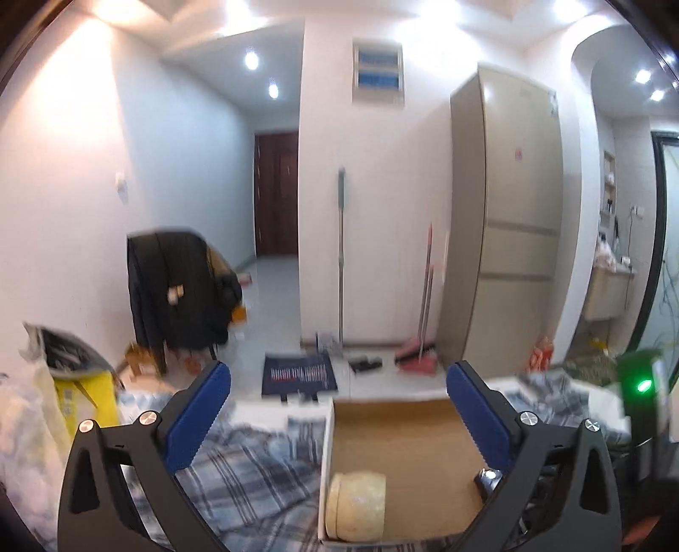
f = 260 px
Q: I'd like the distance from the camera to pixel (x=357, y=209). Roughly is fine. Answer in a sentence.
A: From the viewpoint of this photo, pixel (x=357, y=209) is 1.49 m away.
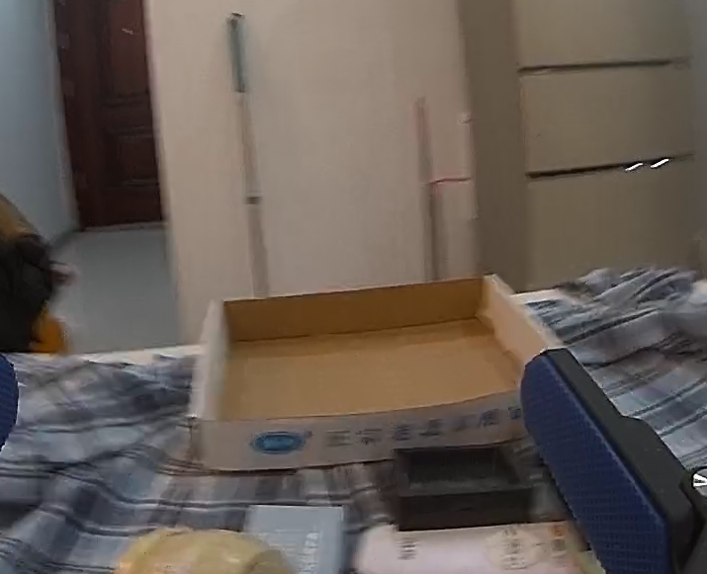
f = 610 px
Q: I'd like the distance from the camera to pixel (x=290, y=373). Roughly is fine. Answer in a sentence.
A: From the viewpoint of this photo, pixel (x=290, y=373) is 0.46 m away.
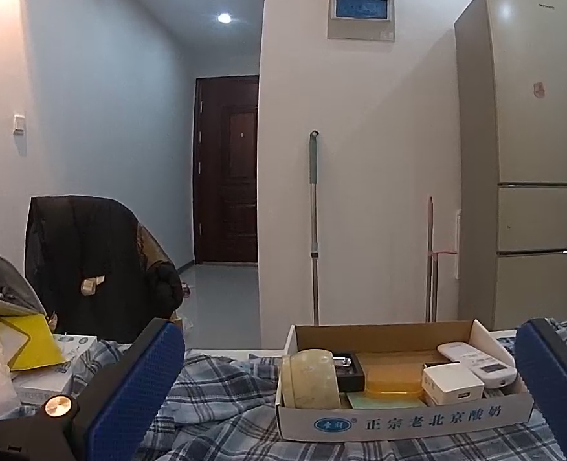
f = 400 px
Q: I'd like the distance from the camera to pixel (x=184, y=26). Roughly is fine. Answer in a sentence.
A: From the viewpoint of this photo, pixel (x=184, y=26) is 3.47 m away.
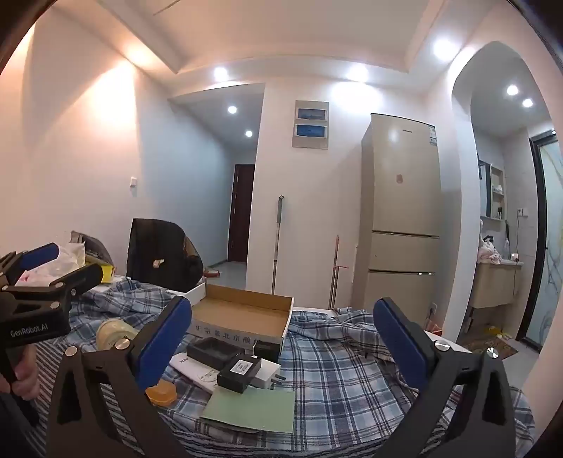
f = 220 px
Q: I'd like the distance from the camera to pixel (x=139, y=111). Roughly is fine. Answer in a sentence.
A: From the viewpoint of this photo, pixel (x=139, y=111) is 1.63 m away.
